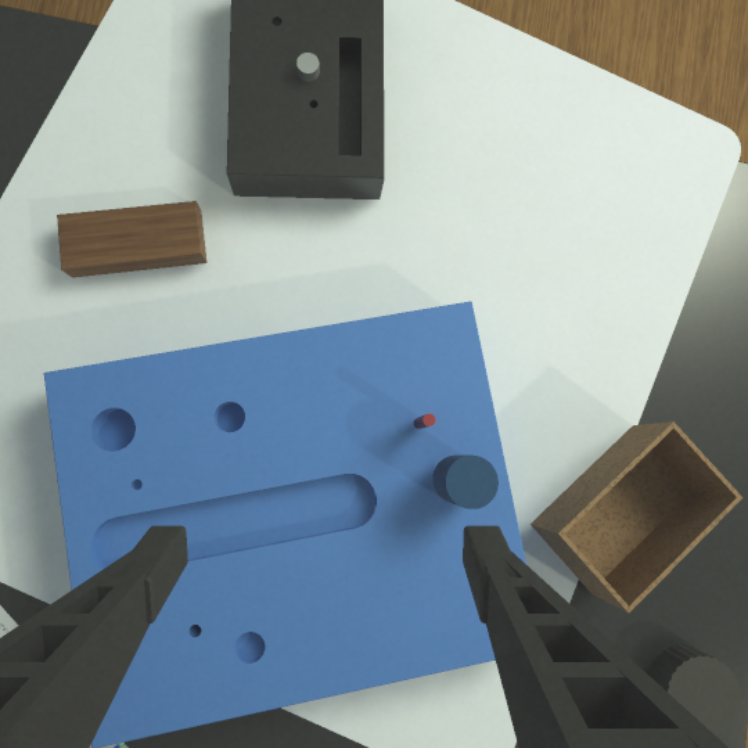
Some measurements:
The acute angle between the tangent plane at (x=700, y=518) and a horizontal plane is 90°.
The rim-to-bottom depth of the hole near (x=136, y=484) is 0.4 cm.
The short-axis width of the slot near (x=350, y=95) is 1.2 cm.
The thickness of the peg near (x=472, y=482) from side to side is 2.4 cm.
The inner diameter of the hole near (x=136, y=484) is 0.5 cm.
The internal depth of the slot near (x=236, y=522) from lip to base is 0.8 cm.
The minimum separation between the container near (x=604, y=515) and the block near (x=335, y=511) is 1.6 cm.
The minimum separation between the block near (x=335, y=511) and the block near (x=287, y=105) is 7.5 cm.
